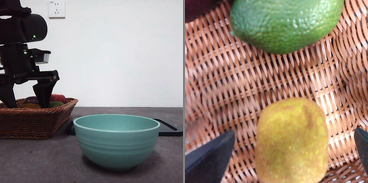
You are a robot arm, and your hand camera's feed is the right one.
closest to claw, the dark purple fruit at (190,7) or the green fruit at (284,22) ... The green fruit.
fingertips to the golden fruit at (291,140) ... 1.3 centimetres.
